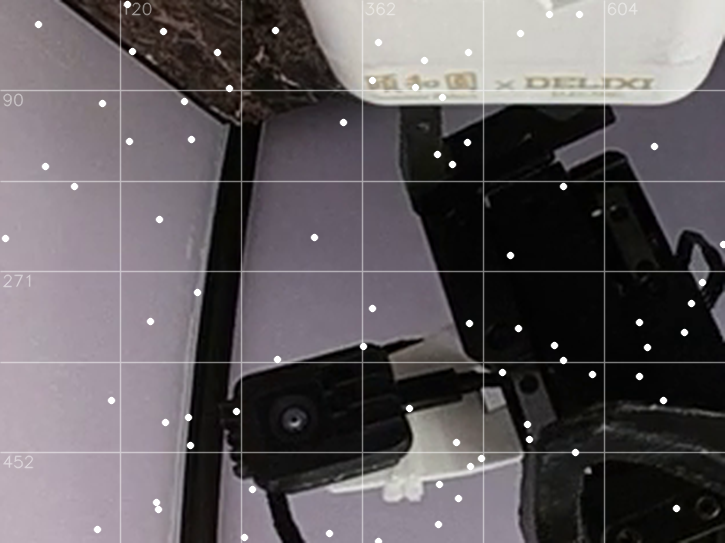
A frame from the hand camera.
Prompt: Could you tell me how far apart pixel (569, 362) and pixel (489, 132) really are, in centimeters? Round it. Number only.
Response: 7

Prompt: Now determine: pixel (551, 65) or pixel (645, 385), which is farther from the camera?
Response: pixel (645, 385)

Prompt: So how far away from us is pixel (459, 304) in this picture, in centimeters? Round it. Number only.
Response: 23

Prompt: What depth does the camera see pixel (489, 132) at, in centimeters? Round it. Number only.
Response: 23

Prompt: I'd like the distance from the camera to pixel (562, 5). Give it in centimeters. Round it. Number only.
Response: 8

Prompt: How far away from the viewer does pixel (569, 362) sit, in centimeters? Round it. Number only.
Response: 22

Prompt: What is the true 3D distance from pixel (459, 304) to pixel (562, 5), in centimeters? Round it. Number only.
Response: 15

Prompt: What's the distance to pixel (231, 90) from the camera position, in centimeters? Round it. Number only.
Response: 85

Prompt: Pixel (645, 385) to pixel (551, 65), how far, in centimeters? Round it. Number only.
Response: 13

